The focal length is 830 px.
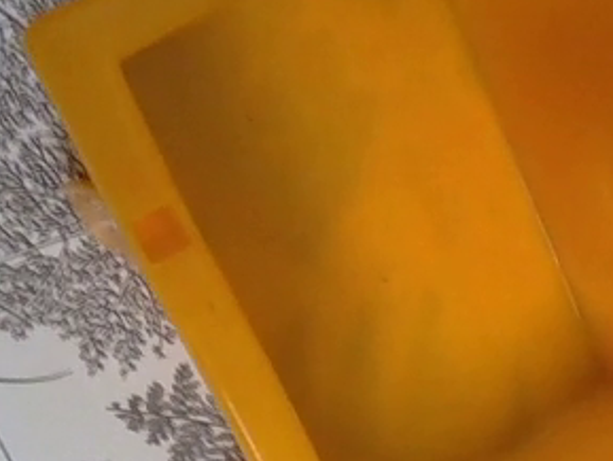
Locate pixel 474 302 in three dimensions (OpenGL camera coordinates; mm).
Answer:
(45, -20, -232)

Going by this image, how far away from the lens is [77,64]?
0.11 metres

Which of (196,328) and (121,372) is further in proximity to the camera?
(121,372)

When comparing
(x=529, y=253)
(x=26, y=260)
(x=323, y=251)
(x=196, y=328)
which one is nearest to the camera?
(x=196, y=328)

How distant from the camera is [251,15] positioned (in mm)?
202

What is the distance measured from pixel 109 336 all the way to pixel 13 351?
2.3cm

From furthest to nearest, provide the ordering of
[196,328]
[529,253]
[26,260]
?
1. [529,253]
2. [26,260]
3. [196,328]

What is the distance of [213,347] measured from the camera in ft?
0.41

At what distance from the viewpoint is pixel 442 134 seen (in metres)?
0.22

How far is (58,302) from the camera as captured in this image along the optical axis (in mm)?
191

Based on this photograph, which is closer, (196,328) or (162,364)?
(196,328)

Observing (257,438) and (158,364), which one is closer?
(257,438)

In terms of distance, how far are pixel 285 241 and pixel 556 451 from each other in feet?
0.32

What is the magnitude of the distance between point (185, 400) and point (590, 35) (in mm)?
124

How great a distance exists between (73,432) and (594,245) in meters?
0.14

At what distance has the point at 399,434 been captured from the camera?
0.23 meters

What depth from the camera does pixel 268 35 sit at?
203mm

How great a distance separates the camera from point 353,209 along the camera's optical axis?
0.22m

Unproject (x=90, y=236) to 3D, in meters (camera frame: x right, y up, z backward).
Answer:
(-0.052, -0.002, -0.192)

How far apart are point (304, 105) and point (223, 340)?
9.7cm

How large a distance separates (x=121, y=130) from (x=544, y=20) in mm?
114

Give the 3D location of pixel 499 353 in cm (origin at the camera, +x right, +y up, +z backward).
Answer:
(5.3, -3.4, -23.6)

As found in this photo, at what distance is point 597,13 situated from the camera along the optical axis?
0.586 feet
